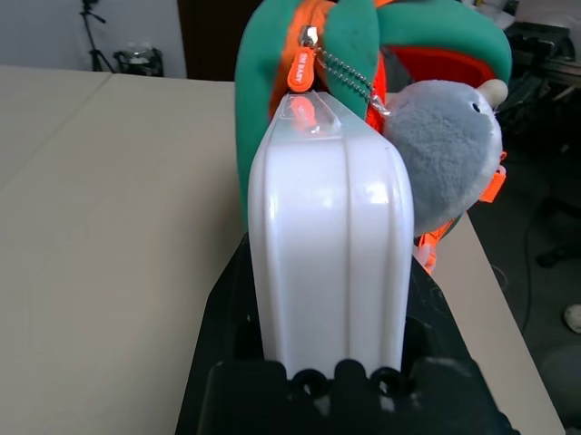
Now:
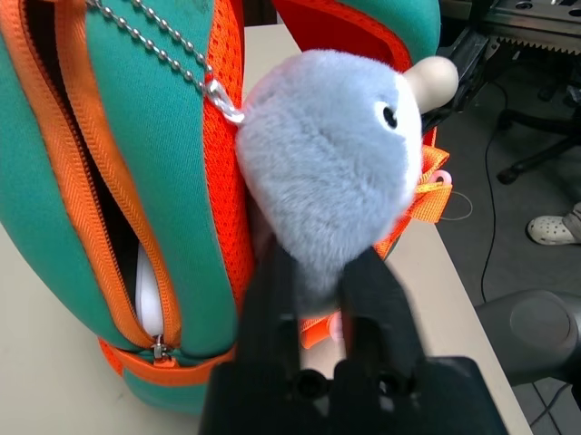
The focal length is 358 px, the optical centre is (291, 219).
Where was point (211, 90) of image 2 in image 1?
[374, 99]
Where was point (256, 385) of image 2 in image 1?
on the gripper
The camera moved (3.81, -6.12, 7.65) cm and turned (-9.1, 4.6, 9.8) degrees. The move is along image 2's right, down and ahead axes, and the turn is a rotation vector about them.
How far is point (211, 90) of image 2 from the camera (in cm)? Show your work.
In image 1: (374, 99)
Lens distortion: small
With the camera's turn undone = (374, 99) rotated by (9.1, -4.6, -9.8) degrees = (321, 23)
Parallax in x = 321 − 211 = 110 px
Pixels from centre = 321 − 291 = 30 px
Depth = (focal length × move right − pixels from centre × move ahead) ÷ parallax = (358 × 3.81 − 30 × 7.65) ÷ 110 = (1363.98 − 229.5) ÷ 110 = 1134.48 ÷ 110 = 10.3 cm
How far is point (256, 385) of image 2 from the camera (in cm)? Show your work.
In image 1: it moves with the camera, so can't triangulate
Estimated depth ≈ 6.1 cm
